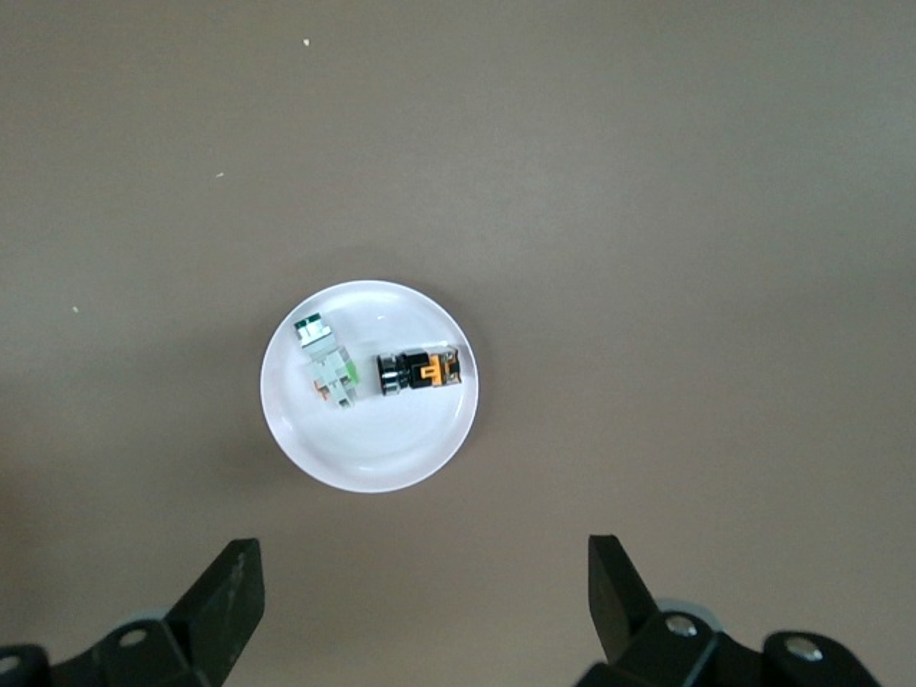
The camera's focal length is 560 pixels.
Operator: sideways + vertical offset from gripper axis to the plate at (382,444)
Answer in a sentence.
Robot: Aligning the claw with the plate at (382,444) in the gripper's frame takes 2.2 inches to the left and 2.6 inches down.
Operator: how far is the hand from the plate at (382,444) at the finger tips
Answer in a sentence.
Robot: The fingertips are 13.3 inches from the plate at (382,444).
